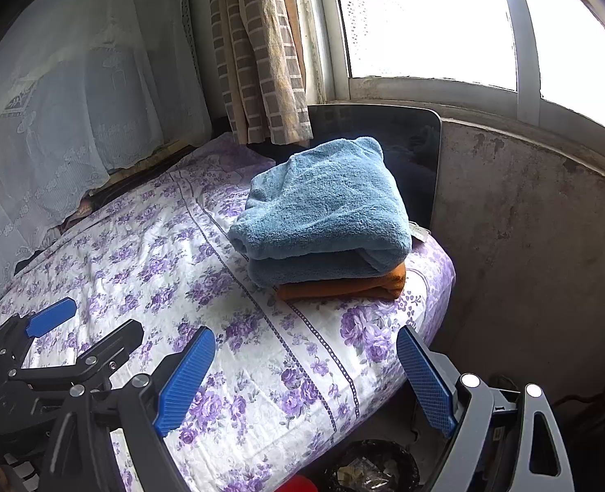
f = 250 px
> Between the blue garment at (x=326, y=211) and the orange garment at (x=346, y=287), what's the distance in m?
0.085 m
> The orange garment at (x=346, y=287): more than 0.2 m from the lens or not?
yes
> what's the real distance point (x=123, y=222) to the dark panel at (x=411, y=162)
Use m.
0.752 m
